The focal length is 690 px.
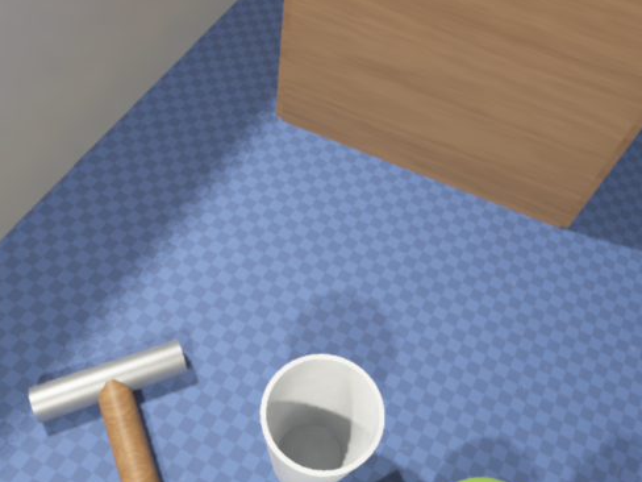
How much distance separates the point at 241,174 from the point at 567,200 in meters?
0.307

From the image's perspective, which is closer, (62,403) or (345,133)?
(62,403)

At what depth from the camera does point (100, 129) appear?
0.787 m

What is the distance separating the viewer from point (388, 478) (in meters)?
0.522

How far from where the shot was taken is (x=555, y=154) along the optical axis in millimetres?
596

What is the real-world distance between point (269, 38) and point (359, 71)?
7.60 inches

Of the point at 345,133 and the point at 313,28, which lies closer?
the point at 313,28

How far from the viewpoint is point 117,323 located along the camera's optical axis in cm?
56.7

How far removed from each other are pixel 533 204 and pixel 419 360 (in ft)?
0.649

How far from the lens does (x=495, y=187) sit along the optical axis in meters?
0.657

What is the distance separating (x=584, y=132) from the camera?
56.5 centimetres

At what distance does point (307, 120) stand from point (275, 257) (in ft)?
0.505

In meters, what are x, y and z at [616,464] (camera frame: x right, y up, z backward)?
(0.238, -0.180, -0.546)

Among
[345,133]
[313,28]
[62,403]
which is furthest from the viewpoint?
[345,133]

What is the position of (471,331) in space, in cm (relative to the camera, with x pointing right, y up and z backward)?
(13.2, -7.9, -59.6)

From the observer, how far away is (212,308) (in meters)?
0.582

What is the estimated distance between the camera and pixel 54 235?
604mm

